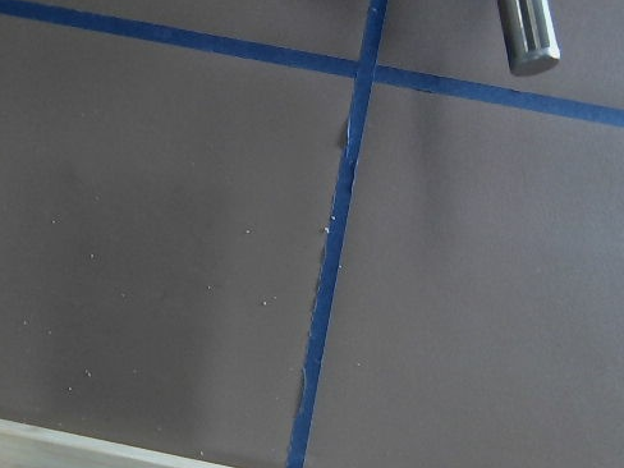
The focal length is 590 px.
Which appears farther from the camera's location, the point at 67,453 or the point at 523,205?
the point at 523,205

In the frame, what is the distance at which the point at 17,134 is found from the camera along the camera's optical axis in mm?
340

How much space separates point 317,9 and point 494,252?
0.582ft

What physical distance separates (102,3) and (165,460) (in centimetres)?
27.0

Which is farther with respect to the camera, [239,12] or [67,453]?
[239,12]

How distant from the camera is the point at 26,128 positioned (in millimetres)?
340

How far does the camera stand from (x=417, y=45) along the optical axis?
35.5 centimetres

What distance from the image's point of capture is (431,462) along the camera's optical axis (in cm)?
35.2

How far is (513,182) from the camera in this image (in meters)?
0.358

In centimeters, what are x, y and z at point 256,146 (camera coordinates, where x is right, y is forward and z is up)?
(-3.3, 34.9, 5.2)

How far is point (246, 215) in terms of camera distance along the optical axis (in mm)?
348

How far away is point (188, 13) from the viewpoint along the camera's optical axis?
0.347 meters

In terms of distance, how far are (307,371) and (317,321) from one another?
1.18 inches

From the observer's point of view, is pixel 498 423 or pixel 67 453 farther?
pixel 498 423

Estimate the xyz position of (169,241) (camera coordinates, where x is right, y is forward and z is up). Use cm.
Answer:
(-8.4, 34.5, -0.4)

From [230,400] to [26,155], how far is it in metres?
0.189

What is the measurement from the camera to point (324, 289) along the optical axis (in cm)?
35.0

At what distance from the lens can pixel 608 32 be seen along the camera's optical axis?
1.188ft

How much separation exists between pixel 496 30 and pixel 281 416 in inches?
10.28

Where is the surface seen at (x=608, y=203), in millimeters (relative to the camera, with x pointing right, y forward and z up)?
(175, 361, 18)

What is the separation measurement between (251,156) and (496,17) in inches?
6.56
